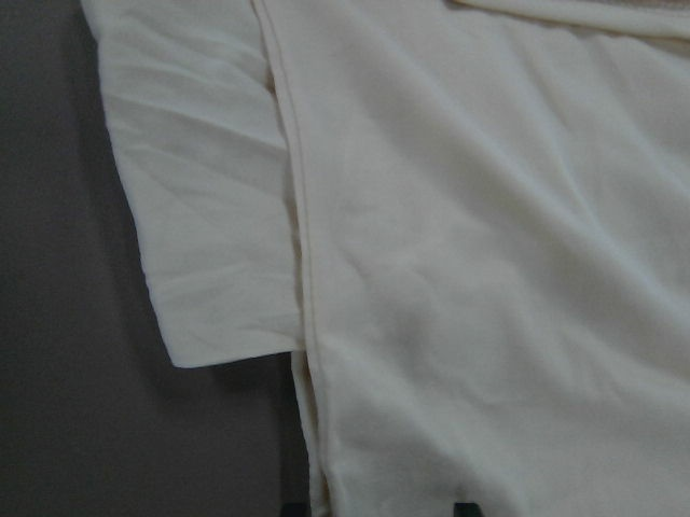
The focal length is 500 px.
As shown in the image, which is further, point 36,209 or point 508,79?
point 508,79

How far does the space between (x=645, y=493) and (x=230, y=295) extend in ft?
0.515

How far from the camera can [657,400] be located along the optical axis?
0.180 meters

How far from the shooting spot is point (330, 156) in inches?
6.83

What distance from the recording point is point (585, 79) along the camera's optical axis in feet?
0.646

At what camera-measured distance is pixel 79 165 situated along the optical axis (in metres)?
0.168

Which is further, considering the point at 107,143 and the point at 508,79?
the point at 508,79

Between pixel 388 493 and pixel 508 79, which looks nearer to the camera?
pixel 388 493

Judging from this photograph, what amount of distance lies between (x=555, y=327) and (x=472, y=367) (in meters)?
0.036

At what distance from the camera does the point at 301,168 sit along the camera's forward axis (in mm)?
169

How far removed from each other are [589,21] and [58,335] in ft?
0.750

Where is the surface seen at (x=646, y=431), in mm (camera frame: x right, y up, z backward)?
(107, -61, -178)

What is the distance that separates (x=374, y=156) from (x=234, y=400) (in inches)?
3.77

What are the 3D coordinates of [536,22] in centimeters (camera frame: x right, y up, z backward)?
(7.6, 9.5, -19.9)

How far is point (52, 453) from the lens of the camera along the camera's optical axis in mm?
153

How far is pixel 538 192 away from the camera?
187mm

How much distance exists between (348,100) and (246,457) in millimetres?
128

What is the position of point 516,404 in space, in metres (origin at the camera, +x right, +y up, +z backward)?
(0.059, -0.049, -0.172)

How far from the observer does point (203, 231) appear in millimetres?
154

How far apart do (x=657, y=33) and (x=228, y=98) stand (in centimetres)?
17.5

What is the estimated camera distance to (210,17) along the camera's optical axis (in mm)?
168
